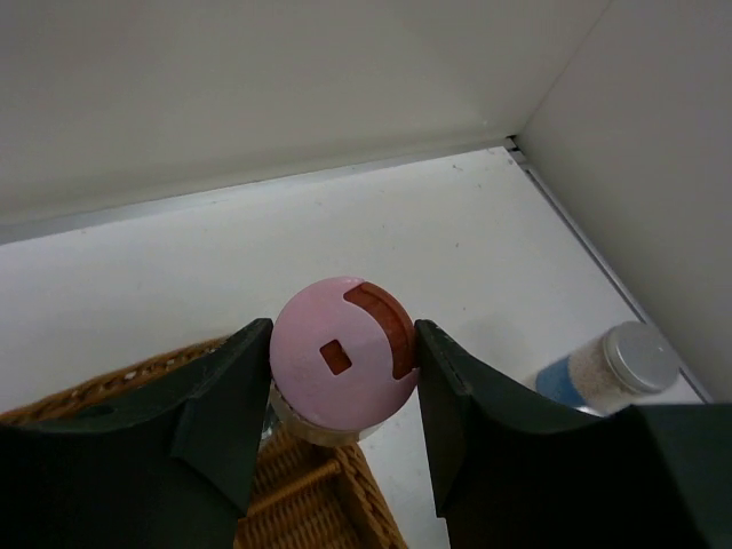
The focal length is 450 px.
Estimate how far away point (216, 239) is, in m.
0.477
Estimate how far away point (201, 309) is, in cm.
43.3
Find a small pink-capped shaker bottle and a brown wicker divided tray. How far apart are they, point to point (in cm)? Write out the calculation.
Small pink-capped shaker bottle: at (341, 345), depth ~ 13.7 cm
Brown wicker divided tray: at (316, 496), depth ~ 36.5 cm
Difference in the image plane ~ 16.1 cm
Depth difference = 36.5 - 13.7 = 22.8 cm
Straight-line distance = sqrt(difference in the image plane**2 + depth difference**2) = sqrt(16.1**2 + 22.8**2) = 27.9 cm
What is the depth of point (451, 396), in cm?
9.3
